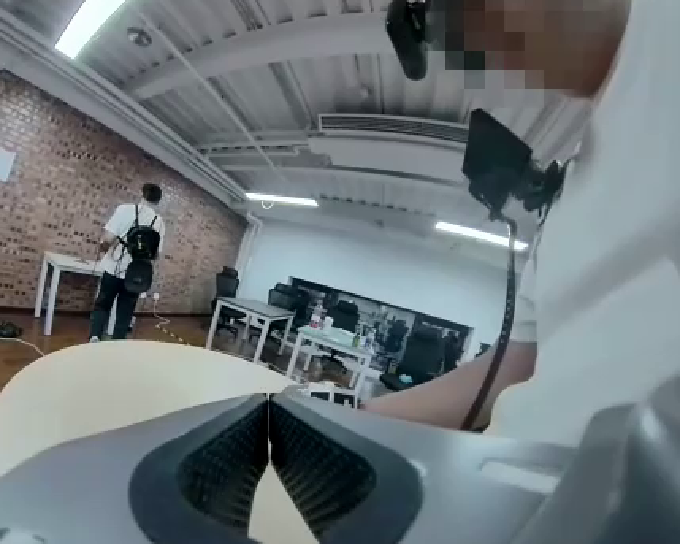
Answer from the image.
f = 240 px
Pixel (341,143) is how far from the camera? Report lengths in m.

1.78m.

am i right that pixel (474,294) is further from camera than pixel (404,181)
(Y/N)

Y.

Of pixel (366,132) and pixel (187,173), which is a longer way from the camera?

Pixel (187,173).

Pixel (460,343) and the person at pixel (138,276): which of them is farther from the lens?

Pixel (460,343).

